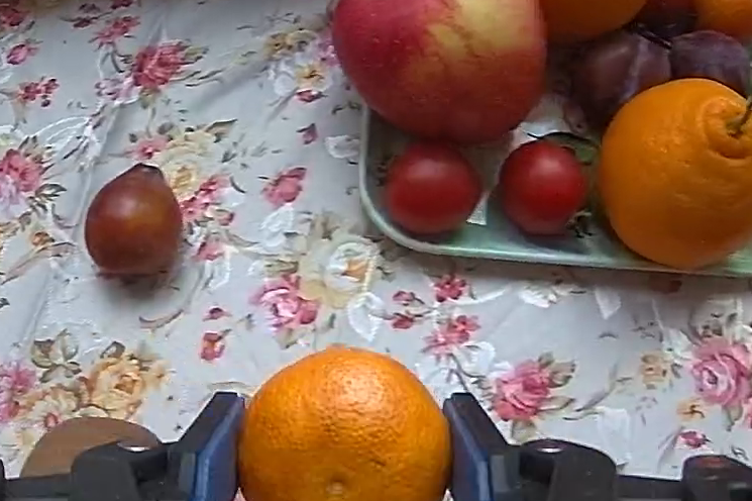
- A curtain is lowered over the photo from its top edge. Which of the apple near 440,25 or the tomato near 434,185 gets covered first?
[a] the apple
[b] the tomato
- [a]
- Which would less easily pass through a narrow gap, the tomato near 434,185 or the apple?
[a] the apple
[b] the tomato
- [a]
